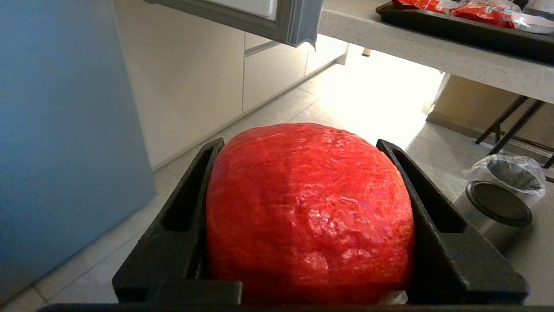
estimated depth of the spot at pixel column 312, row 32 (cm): 43.9
